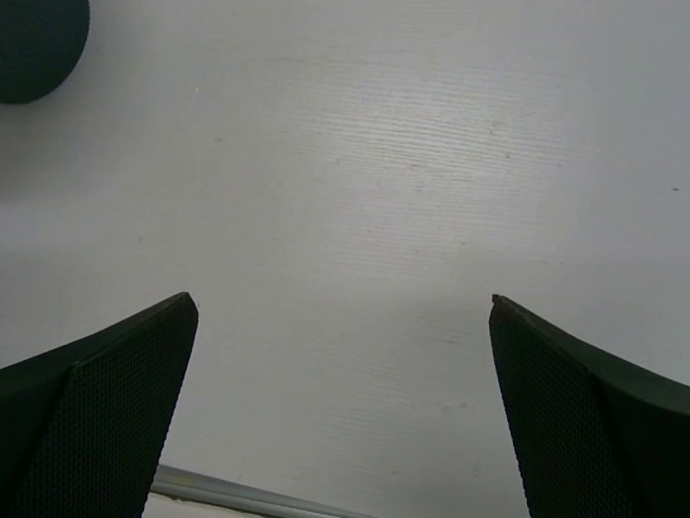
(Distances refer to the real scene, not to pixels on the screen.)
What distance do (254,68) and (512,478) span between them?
41.3cm

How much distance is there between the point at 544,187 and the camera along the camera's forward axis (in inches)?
15.21

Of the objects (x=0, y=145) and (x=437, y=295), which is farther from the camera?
(x=0, y=145)

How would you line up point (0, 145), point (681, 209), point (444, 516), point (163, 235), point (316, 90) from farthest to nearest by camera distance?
1. point (0, 145)
2. point (163, 235)
3. point (316, 90)
4. point (444, 516)
5. point (681, 209)

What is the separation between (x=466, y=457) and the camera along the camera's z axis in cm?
39.7

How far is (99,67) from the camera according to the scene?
0.489 m

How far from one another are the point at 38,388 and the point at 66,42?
50.2 centimetres

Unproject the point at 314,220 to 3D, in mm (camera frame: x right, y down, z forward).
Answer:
(-27, -34, 432)

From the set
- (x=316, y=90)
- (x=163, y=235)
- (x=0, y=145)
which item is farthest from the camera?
(x=0, y=145)

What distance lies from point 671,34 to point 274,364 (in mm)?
416

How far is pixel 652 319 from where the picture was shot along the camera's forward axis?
0.366 m

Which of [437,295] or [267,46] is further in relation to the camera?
[267,46]

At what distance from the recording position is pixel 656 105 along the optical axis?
36.7 centimetres

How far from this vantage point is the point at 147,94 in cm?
47.5

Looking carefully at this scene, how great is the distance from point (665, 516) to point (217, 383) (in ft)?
1.392

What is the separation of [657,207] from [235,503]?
1.412ft

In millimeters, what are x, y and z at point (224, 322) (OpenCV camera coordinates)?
(-108, 57, 451)

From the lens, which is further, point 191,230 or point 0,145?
point 0,145

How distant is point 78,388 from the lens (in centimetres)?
9.2

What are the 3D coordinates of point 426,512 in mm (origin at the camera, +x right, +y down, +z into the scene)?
(67, 207, 404)

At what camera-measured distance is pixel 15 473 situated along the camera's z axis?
7.6cm

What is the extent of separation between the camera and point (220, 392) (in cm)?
45.1

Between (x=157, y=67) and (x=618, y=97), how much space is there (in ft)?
1.342
